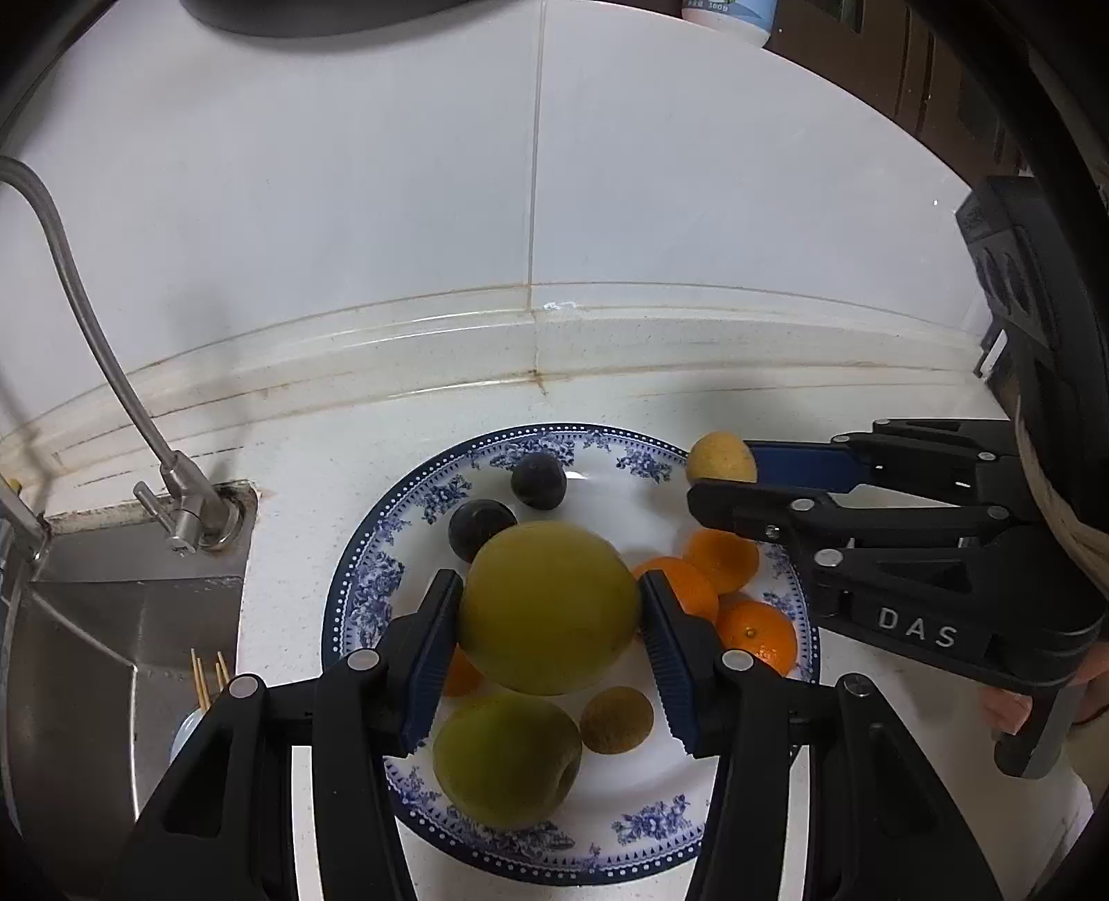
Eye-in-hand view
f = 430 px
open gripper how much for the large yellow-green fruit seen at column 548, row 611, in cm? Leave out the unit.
4.3
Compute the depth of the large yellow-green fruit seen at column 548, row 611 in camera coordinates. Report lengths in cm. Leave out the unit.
9.0
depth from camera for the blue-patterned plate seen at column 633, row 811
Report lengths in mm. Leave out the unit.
117
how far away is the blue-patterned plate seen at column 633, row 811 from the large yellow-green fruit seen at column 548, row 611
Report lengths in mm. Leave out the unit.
103
